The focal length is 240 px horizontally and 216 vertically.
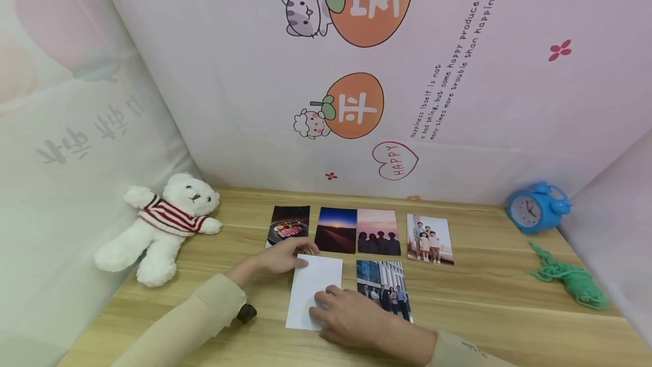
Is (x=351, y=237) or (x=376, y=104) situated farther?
(x=351, y=237)

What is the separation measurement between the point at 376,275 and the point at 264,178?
1.360 ft

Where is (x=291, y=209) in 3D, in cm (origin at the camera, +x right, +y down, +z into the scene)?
(-7.9, 8.4, 68.8)

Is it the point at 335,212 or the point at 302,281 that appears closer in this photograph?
the point at 302,281

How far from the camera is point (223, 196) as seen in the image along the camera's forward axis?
2.393 ft

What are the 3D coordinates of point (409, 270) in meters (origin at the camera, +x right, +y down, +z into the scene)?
(0.198, 0.215, 0.536)

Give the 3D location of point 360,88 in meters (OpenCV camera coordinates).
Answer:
(0.080, -0.210, 0.481)

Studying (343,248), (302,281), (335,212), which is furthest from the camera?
(335,212)

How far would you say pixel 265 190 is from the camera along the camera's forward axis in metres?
0.746

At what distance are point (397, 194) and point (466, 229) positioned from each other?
19.5cm

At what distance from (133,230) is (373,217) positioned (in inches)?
21.95

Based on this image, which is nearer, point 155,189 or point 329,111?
point 329,111

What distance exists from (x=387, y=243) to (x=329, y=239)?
14.3 cm

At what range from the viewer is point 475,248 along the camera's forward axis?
577mm

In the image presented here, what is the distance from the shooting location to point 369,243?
59.2cm

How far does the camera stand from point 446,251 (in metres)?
0.573

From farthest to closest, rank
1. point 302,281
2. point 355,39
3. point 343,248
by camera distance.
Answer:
1. point 343,248
2. point 302,281
3. point 355,39

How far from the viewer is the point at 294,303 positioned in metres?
0.473

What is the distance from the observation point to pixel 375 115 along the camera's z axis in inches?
20.54

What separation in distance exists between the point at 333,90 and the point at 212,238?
486 millimetres

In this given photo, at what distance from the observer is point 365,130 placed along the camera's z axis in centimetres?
55.4

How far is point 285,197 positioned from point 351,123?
31.5cm

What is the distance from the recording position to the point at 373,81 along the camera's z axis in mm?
469
